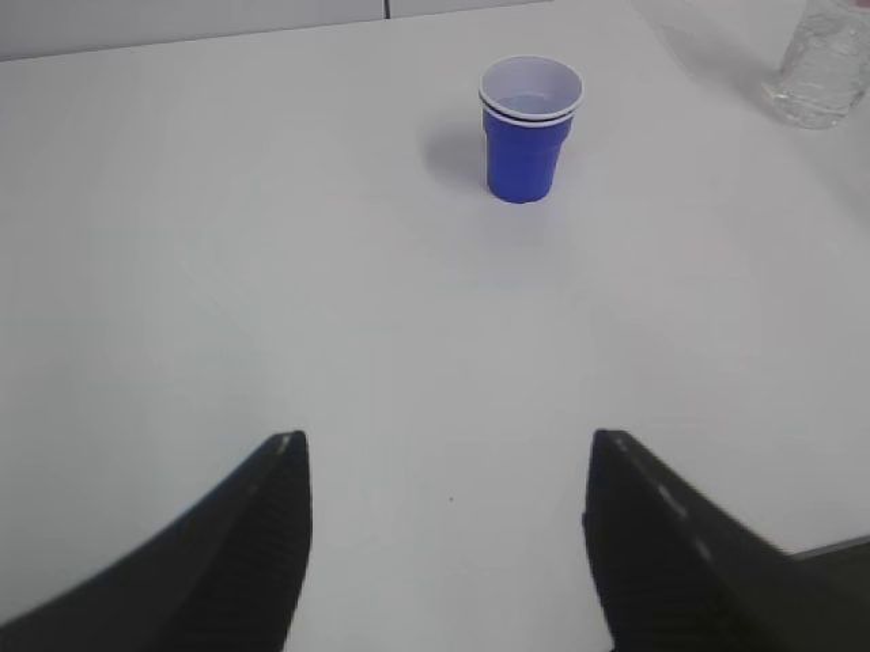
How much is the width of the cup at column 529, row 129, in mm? Approximately 60 mm.
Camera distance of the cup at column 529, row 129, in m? Somewhere near 0.439 m.
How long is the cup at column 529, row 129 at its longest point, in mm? I'd guess 102 mm.
